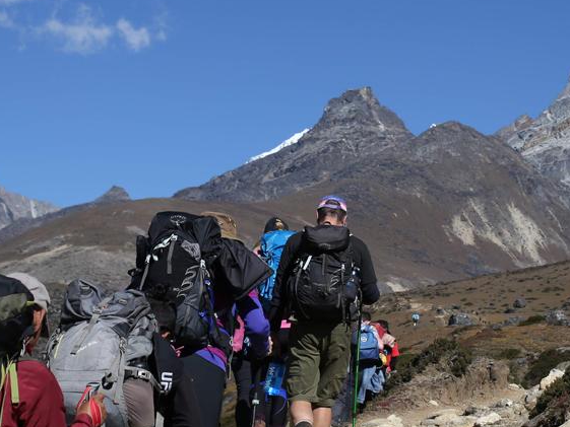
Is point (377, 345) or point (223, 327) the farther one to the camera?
point (377, 345)

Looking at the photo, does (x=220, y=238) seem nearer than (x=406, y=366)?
Yes

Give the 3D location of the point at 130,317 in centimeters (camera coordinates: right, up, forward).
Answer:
(-68, -47, 416)

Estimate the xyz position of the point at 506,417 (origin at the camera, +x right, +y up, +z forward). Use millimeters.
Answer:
(2774, -2561, 11394)

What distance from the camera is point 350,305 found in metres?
7.13

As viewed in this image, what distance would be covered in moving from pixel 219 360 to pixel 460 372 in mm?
11217

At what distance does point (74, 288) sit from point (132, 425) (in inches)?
26.4

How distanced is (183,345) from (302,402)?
2.56 m

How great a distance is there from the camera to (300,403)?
7.28 meters

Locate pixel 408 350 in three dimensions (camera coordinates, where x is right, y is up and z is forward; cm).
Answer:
(330, -366, 2444)

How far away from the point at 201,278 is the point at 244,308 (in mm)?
944

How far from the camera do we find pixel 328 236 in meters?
7.09

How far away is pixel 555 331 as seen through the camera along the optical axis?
21.6 metres

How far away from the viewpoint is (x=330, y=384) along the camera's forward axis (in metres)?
7.38

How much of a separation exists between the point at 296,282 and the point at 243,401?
74.5 inches

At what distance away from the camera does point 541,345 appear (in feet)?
63.8

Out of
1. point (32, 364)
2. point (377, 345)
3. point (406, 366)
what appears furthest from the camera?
point (406, 366)

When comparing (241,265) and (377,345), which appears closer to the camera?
(241,265)

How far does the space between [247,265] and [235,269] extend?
3.4 inches

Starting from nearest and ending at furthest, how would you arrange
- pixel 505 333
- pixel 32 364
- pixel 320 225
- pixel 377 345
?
pixel 32 364, pixel 320 225, pixel 377 345, pixel 505 333

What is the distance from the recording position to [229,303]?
18.2 ft

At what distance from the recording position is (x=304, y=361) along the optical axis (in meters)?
7.32

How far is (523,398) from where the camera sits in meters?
13.0
